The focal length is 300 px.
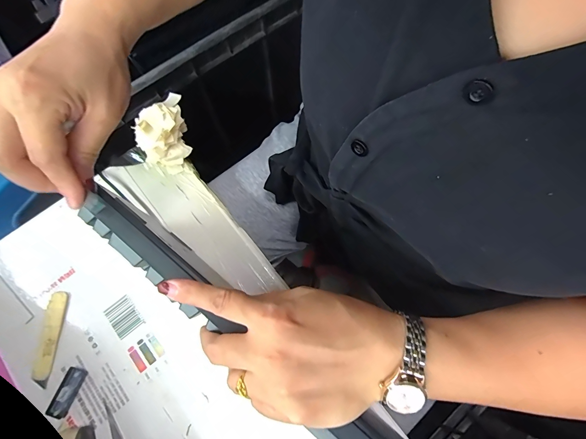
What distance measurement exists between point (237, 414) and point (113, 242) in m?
0.23

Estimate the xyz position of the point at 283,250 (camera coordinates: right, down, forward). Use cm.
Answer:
(-1.6, 5.2, 50.4)

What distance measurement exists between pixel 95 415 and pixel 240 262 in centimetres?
22.4

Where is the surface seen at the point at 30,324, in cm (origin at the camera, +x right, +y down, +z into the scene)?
(-30.9, 12.3, 35.4)

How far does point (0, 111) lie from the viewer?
187mm

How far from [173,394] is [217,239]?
180 millimetres

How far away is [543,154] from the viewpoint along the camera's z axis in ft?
0.43

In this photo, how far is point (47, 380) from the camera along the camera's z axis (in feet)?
1.11

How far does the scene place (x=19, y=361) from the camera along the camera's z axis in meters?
0.34

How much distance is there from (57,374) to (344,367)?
34.2cm

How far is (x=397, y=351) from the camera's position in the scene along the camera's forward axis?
0.636ft

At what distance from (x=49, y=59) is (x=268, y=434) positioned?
376mm

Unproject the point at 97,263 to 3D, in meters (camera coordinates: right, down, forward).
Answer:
(-0.242, 0.054, 0.373)

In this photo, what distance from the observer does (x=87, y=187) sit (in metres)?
0.23

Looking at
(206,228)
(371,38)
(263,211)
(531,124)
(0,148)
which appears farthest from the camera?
(263,211)

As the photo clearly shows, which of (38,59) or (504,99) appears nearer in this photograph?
(504,99)

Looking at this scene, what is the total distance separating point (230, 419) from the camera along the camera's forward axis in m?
0.33

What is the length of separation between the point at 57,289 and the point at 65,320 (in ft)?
0.13

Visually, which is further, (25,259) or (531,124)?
(25,259)

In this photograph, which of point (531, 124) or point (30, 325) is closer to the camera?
point (531, 124)

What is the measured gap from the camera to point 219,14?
1.370ft

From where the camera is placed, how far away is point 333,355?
0.626 feet

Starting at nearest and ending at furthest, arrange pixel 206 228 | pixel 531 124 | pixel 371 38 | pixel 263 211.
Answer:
pixel 531 124, pixel 371 38, pixel 206 228, pixel 263 211
